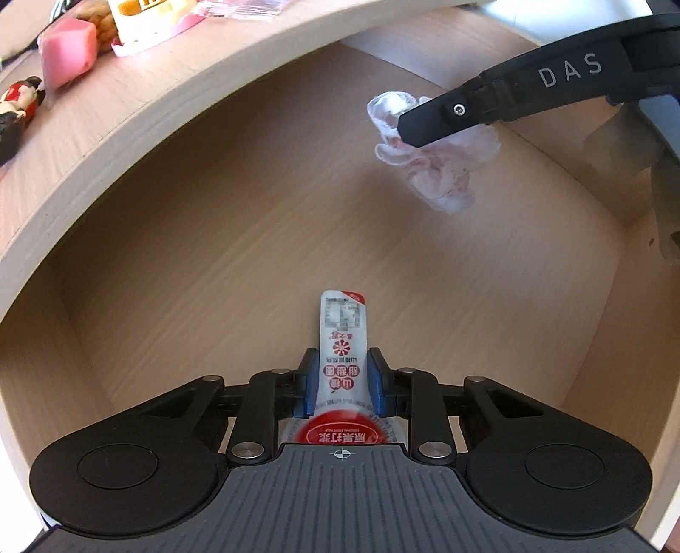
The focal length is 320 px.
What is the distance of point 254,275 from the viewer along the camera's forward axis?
18.3 cm

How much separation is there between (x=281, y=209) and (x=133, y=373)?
13.9cm

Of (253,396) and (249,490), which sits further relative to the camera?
(253,396)

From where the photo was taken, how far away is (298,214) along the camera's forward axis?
200mm

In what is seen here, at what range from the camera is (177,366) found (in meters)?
0.157

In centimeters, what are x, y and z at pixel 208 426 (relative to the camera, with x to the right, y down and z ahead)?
(-3.5, 3.7, 7.3)

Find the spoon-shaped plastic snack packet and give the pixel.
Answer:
[343, 353]

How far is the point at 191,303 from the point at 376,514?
0.165 m

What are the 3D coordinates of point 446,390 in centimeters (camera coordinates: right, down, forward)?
(3.4, 3.5, 9.8)

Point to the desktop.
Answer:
(106, 111)

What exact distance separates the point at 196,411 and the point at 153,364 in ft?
0.364

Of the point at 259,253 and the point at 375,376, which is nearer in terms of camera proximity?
the point at 375,376

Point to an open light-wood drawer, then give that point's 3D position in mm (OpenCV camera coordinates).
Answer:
(238, 238), at (-65, -28, 193)

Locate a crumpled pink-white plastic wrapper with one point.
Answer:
(442, 170)

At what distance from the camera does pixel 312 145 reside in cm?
22.4

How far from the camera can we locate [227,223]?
197 millimetres

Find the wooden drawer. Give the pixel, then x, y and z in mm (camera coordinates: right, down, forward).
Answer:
(255, 204), at (-57, -52, 203)

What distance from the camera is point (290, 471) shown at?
5.3 centimetres

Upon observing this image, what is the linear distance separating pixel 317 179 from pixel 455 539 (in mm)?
210

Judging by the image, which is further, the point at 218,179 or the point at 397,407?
the point at 218,179

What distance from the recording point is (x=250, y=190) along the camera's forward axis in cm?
20.8

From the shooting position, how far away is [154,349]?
0.160 meters

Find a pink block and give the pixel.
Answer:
(68,53)
